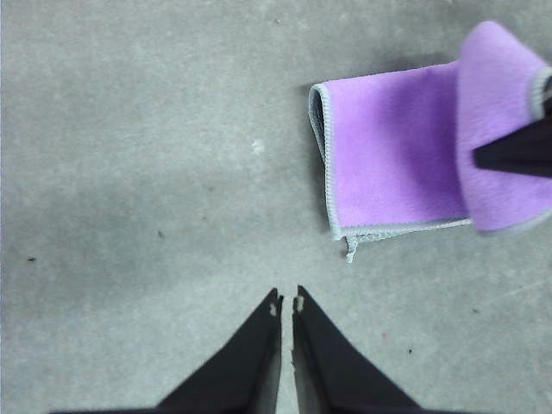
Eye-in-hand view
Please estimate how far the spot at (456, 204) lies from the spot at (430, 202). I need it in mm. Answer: Approximately 19mm
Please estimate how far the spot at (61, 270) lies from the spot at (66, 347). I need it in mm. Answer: Approximately 44mm
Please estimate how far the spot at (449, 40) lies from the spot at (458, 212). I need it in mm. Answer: Approximately 143mm
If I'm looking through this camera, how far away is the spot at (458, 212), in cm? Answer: Approximately 27.2cm
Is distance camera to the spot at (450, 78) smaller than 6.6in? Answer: No
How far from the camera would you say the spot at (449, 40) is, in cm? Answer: Approximately 31.3cm
